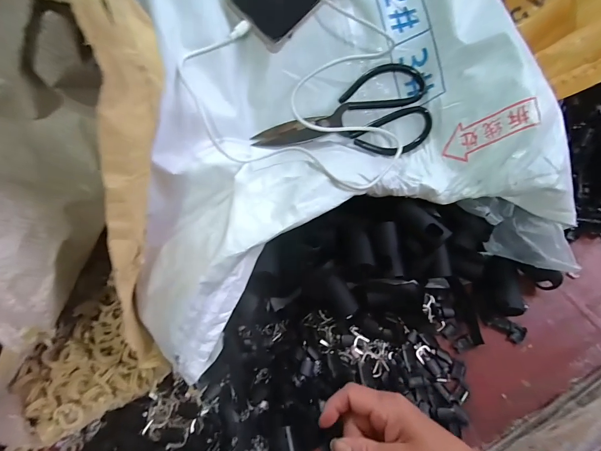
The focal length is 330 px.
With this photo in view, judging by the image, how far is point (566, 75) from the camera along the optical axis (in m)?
0.37

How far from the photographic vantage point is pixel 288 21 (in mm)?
347

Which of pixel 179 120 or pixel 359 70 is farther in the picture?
pixel 359 70

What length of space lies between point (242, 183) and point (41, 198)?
168 millimetres

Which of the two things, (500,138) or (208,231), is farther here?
(500,138)

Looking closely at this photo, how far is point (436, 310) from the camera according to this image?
393 mm

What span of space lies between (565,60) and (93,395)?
63.0 cm

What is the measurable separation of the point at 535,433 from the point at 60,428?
466 millimetres

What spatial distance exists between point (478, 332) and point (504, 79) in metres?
0.28

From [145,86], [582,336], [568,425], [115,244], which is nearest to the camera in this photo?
[145,86]

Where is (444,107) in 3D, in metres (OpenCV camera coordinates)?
(0.163, -0.133, 0.369)

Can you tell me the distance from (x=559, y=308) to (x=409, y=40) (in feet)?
1.20

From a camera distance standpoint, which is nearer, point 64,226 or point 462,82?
point 64,226

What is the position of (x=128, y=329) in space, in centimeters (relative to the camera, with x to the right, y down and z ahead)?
(-15.0, 9.1, 28.6)

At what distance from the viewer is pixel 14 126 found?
11.12 inches

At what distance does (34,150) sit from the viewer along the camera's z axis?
0.972ft

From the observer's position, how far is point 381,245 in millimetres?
361

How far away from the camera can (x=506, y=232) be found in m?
0.37

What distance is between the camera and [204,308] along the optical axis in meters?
0.29

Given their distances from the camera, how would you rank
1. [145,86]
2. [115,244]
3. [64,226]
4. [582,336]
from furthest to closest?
1. [582,336]
2. [64,226]
3. [115,244]
4. [145,86]

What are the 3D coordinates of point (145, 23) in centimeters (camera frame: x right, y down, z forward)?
(-13.0, -17.0, 27.5)

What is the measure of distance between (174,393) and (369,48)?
1.418ft

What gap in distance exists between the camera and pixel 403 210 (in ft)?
1.20
